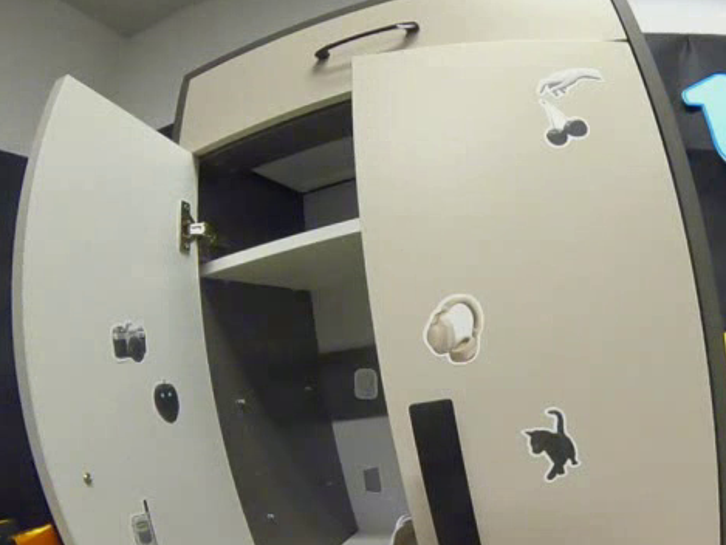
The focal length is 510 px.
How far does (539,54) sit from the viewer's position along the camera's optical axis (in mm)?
399

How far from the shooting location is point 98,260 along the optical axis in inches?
16.11

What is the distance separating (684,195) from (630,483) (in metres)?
0.27

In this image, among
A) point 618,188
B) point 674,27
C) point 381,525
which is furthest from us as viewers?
point 674,27

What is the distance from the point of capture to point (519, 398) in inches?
13.32

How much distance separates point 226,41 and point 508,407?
144.4cm

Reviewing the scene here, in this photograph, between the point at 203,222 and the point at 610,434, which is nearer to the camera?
the point at 610,434

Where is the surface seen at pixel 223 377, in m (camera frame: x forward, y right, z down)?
(0.548, -0.165, 0.125)

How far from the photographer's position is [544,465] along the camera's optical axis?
0.32 meters

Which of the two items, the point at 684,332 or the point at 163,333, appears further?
the point at 163,333

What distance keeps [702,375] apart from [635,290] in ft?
0.31

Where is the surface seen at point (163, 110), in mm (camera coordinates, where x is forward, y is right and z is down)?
(1326, -618, -550)

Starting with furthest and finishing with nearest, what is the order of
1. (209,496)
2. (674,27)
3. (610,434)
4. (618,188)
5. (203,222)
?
(674,27)
(203,222)
(209,496)
(618,188)
(610,434)

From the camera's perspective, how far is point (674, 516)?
28.5 centimetres

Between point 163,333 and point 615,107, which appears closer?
point 615,107

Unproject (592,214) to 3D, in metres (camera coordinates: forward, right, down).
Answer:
(0.356, 0.173, -0.057)

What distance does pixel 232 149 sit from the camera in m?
0.56

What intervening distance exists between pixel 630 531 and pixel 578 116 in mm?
394

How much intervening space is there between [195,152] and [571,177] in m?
0.41

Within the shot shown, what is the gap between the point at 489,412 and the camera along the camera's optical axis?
341 millimetres

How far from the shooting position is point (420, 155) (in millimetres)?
394

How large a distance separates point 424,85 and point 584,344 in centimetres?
28.1

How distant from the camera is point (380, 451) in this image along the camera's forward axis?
29.03 inches
